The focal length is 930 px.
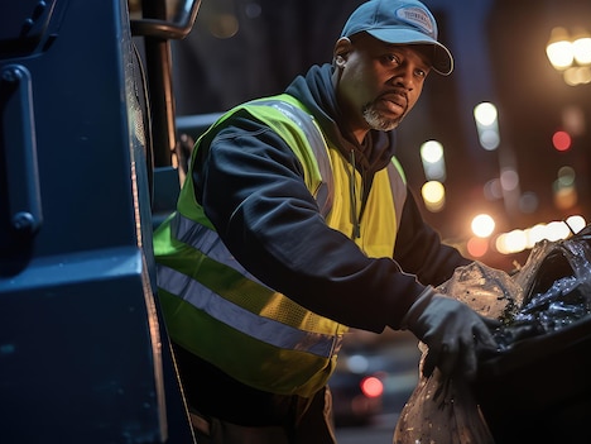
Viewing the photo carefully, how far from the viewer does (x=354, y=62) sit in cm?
273

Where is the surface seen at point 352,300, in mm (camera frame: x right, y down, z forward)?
(125, 171, 2014)

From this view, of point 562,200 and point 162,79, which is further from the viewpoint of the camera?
point 562,200

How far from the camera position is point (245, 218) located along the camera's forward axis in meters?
2.17

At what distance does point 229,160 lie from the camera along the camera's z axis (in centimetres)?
234

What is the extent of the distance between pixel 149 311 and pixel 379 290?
0.52 meters

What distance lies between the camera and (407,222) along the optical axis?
329 centimetres

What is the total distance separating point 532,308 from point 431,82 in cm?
156

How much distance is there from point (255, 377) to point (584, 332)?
1.14 meters

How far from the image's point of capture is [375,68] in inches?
105

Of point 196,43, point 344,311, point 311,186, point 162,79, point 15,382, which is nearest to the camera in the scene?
point 15,382

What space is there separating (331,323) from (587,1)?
1031 inches

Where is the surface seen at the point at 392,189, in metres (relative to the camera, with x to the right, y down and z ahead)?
(0.33, -0.11, 3.14)

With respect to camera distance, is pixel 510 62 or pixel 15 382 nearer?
pixel 15 382

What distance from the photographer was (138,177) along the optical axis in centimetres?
205

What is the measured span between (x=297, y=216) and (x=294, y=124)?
492 mm

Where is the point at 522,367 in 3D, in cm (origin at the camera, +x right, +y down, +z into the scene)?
(44, 28, 181)

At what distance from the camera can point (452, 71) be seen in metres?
2.81

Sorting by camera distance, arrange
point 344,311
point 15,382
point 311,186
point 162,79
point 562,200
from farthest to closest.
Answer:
point 562,200 > point 162,79 > point 311,186 > point 344,311 > point 15,382

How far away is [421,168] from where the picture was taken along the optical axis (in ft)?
91.3

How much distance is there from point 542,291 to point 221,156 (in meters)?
0.88

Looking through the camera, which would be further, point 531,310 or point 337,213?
point 337,213

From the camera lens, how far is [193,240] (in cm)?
260
